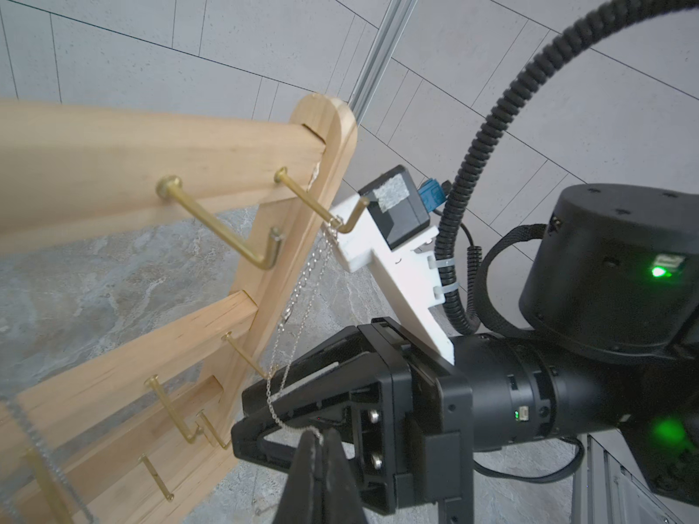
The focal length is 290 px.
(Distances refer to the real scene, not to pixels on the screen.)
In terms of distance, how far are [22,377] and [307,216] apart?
284 millimetres

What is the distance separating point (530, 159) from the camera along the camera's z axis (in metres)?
0.526

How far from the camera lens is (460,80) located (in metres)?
0.560

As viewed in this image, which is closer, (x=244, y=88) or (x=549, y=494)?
(x=549, y=494)

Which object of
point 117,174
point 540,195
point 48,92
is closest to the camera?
point 117,174

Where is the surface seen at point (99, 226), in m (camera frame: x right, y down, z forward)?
(-0.059, -0.008, 0.065)

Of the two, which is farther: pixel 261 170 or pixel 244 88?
pixel 244 88

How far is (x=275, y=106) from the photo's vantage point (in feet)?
1.775

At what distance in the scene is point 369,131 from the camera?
68.4 centimetres

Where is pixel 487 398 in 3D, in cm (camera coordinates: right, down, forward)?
(6.6, 6.2, 14.5)

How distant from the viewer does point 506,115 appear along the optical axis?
0.397 ft

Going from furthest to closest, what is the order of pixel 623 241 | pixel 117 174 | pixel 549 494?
pixel 549 494
pixel 623 241
pixel 117 174

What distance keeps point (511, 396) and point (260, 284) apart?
138mm

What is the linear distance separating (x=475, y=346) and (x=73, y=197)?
0.171 metres

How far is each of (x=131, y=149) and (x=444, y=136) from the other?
61.6 cm

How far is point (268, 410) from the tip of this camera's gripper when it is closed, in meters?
0.064

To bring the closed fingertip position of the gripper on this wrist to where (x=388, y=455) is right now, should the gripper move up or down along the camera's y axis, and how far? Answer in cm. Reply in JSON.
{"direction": "down", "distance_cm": 3.4}

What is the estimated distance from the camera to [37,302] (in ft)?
0.833

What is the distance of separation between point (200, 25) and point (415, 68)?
39.5cm

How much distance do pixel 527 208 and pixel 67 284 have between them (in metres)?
0.663

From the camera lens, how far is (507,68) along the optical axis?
520 mm

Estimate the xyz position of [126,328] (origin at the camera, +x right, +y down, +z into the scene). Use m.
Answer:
(-0.229, 0.064, 0.279)

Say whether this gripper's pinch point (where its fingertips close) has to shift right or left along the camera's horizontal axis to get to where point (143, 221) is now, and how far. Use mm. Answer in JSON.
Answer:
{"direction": "left", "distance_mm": 45}

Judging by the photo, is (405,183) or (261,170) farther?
(405,183)

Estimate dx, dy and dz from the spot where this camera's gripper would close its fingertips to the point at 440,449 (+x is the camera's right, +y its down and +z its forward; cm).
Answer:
(4.7, 2.1, 3.4)

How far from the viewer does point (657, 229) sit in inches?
5.06

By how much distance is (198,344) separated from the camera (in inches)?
5.10
